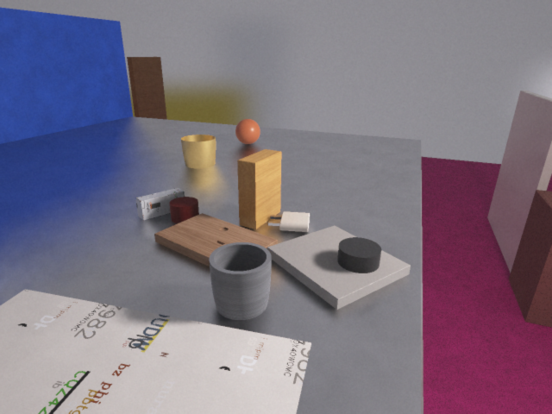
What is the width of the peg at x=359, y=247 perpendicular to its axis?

About 5 centimeters.

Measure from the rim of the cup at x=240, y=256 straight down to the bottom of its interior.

About 5 centimeters.

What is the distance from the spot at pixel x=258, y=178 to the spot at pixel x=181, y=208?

About 12 centimeters.

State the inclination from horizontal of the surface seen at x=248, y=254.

About 89°.

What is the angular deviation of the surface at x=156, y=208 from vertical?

About 0°.

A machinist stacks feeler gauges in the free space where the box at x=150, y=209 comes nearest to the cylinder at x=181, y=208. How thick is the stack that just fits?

About 1 centimeter.

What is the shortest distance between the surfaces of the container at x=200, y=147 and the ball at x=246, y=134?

About 15 centimeters.

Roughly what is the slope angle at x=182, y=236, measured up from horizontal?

About 0°.

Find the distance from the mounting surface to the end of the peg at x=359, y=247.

About 2 centimeters.

